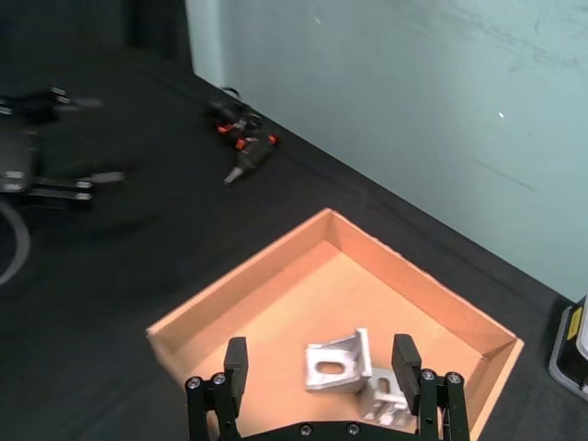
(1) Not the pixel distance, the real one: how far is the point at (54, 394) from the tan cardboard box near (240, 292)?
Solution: approximately 0.148 metres
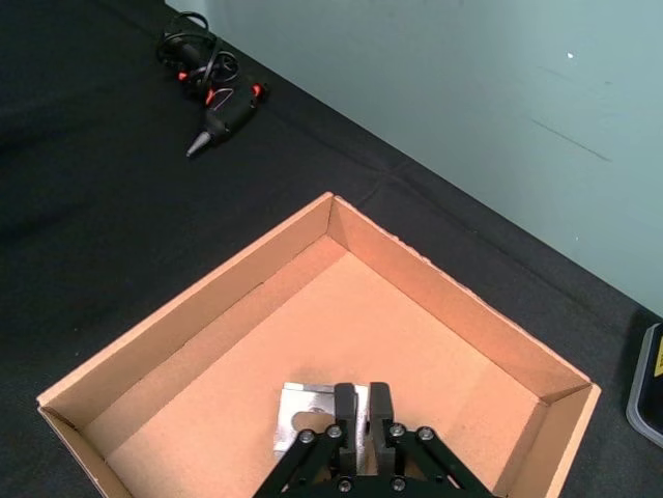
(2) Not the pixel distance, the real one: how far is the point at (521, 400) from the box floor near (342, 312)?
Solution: approximately 0.124 metres
